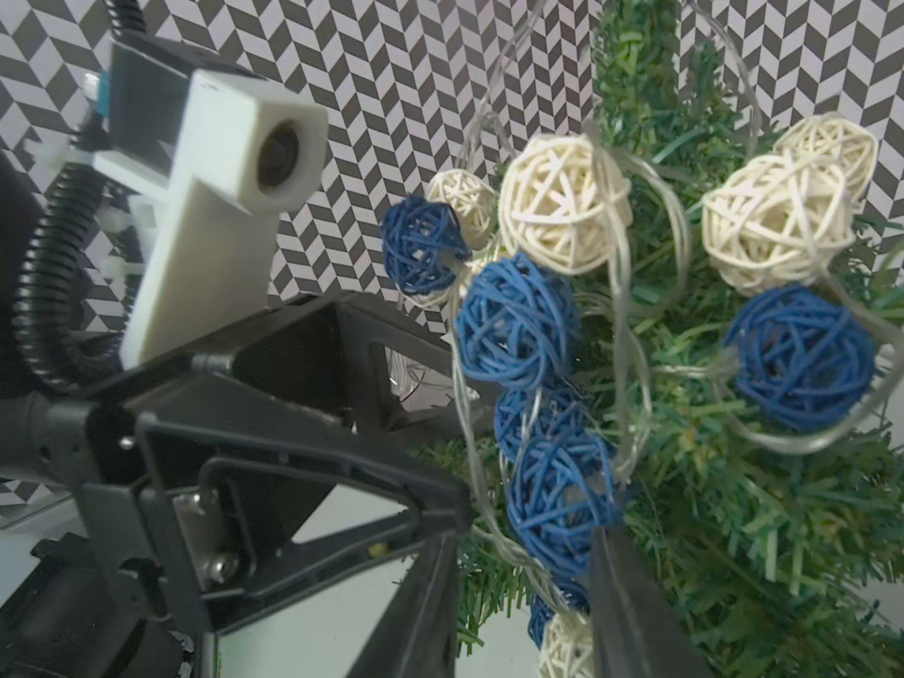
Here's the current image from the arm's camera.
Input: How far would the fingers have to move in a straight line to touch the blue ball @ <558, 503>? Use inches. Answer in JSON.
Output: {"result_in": 0.6}
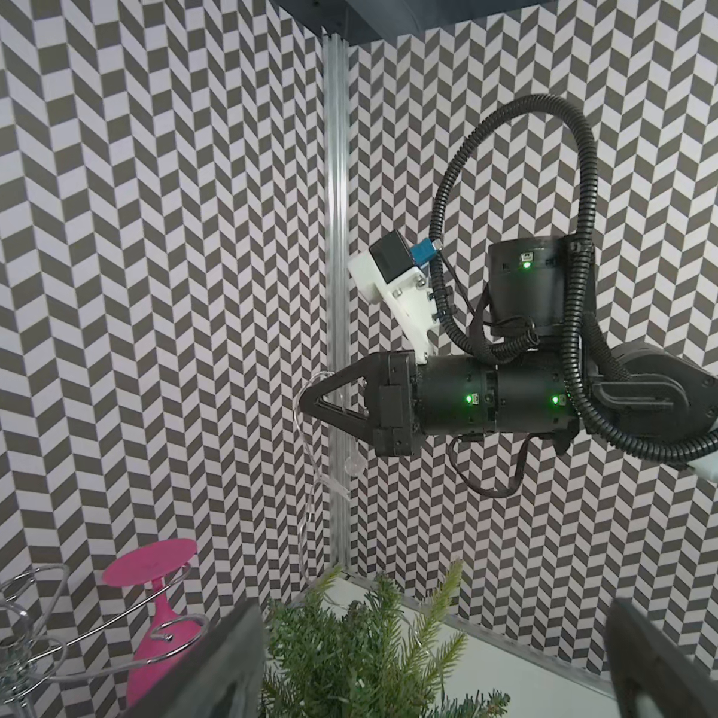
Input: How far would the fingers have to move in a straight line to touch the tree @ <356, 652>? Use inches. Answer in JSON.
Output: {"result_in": 8.3}
